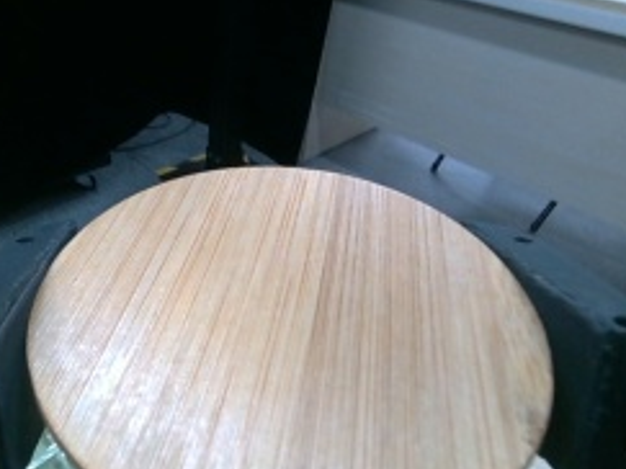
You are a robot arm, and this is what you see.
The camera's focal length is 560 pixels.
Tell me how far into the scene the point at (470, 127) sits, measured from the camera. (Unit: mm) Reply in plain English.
The point at (470, 127) has a depth from the camera of 1699 millimeters.

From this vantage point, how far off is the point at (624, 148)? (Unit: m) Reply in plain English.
Relative to the camera, the point at (624, 148) sits at a depth of 1.47 meters.

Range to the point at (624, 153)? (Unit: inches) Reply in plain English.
The distance between the lens and the point at (624, 153) is 58 inches.

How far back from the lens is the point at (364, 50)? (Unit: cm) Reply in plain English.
Looking through the camera, the point at (364, 50) is about 180 centimeters away.

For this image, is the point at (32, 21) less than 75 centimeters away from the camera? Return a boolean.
False

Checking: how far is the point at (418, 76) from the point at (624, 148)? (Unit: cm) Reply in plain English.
The point at (624, 148) lies at a distance from the point at (418, 76) of about 56 centimeters.

